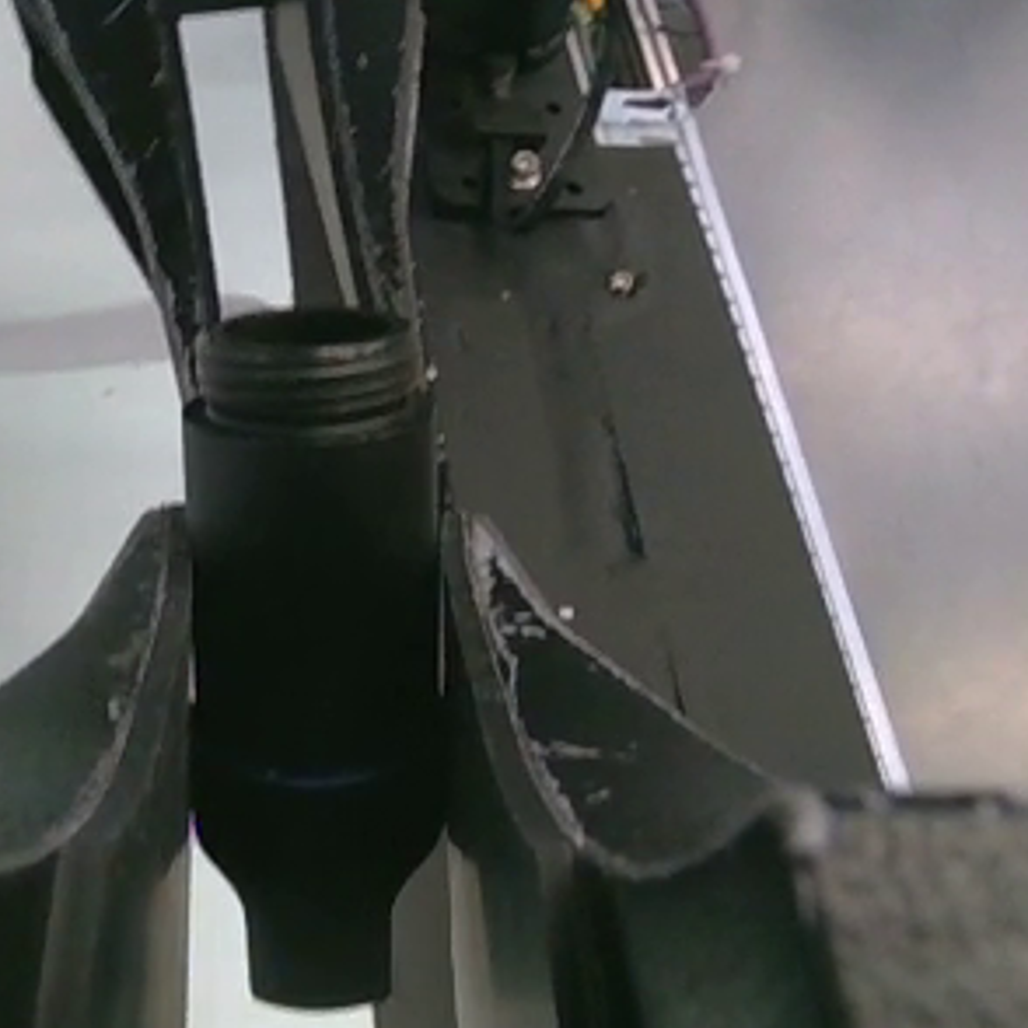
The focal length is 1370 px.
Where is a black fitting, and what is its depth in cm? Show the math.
Location: (316, 505)
Endpoints: (310, 312), (319, 1004)
Size in the image = √((319 - 310)² + (1004 - 312)²) = 692 px
True size ≈ 6.7 cm
Distance = focal length × true size / size in the image = 1370 × 6.7 / 692 = 13.3 cm
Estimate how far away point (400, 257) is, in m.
0.185
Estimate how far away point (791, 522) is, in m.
0.446
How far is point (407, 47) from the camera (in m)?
0.174
